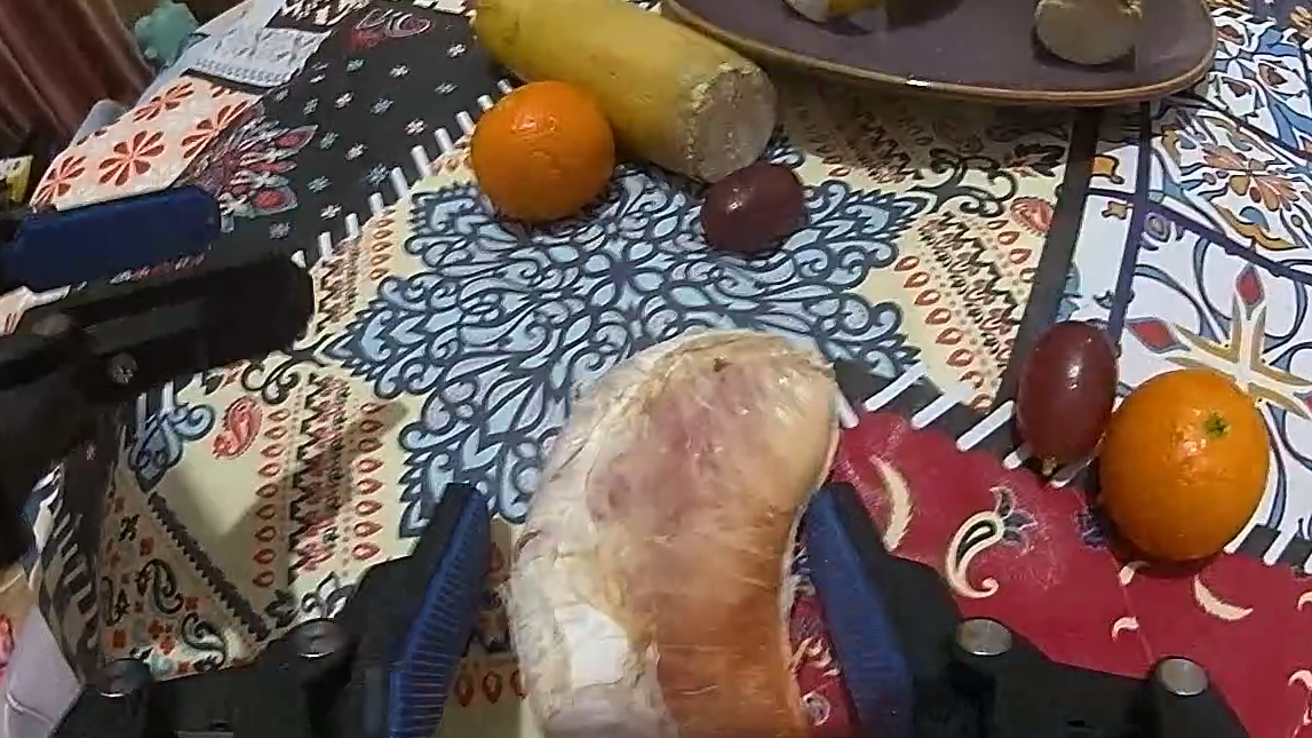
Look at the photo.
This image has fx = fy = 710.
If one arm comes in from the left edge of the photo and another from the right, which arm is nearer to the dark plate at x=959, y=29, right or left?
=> right
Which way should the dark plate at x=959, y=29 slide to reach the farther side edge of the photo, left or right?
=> left
